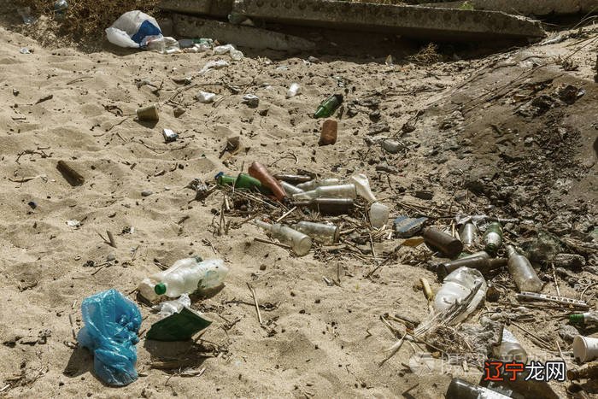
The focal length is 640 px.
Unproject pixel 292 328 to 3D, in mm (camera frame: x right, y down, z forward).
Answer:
(-31, 622, 3086)

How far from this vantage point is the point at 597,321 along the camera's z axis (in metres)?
3.12

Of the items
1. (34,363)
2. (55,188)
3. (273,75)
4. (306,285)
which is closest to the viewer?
(34,363)

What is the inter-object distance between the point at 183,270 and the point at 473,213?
1.92m

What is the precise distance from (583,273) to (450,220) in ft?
2.79

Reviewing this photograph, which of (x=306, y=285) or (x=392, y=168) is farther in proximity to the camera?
(x=392, y=168)

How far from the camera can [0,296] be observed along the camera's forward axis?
315 cm

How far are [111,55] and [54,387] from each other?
4.36 metres

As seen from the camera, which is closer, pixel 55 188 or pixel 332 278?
pixel 332 278

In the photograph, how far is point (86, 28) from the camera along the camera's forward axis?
650 cm

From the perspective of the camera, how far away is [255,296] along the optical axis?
11.0 feet

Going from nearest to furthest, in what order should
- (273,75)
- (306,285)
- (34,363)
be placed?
(34,363)
(306,285)
(273,75)

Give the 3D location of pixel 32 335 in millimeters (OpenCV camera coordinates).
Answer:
(-1212, 618, 2912)

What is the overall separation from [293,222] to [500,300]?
53.0 inches

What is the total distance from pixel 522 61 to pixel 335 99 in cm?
158

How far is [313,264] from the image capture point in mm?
3617

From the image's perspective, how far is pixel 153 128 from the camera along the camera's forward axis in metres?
5.13

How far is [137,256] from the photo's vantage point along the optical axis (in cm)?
355

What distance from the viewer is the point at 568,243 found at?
3.73 meters

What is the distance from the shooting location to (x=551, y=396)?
2.69m

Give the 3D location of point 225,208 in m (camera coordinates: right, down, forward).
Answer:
(-0.48, 0.06, 4.13)

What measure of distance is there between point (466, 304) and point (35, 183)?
2836 mm

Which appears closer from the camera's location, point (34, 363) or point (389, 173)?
point (34, 363)
